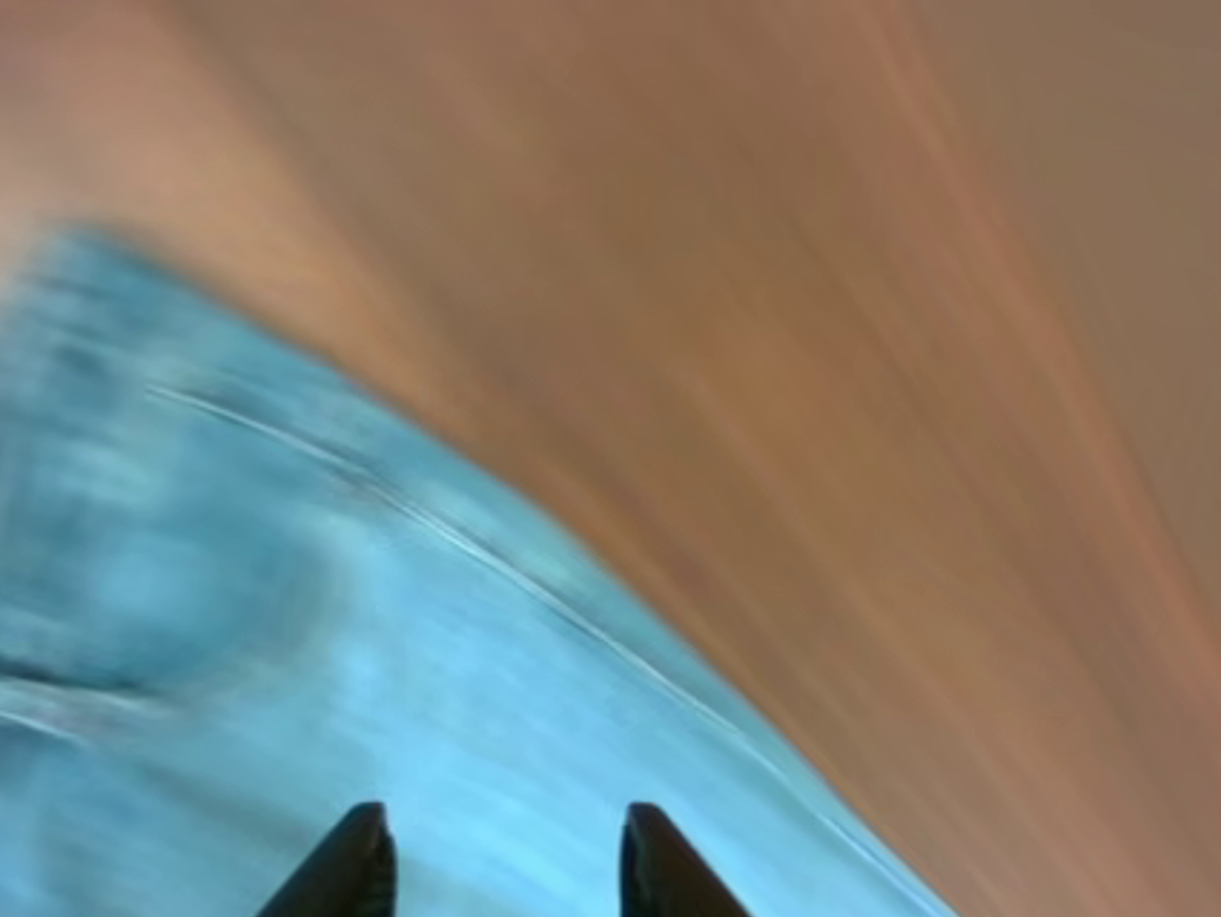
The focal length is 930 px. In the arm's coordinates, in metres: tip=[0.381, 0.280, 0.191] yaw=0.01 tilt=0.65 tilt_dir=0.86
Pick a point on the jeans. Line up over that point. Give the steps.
Jeans: at (164, 614)
Going straight down, the gripper lands at: (208, 638)
Gap right in the picture ~ -0.013 m
Gap up in the picture ~ 0.007 m
Picture right, in the arm's axes = (cos(yaw), sin(yaw)) = (cos(0.01), sin(0.01)) = (1.000, 0.010)
Picture up, in the arm's axes = (-sin(yaw), cos(yaw)) = (-0.010, 1.000)
Move = gap right * picture right + gap up * picture up = -0.013 * (1.000, 0.010) + 0.007 * (-0.010, 1.000) = (-0.013, 0.007) m
Goal = tip + move = (0.381, 0.280) + (-0.013, 0.007) = (0.368, 0.287) m
Length of the move = sqrt((-0.013)**2 + 0.007**2) = 0.015 m
Lined up before the move (within 0.02 m)? 0.015 < 0.02, so yes
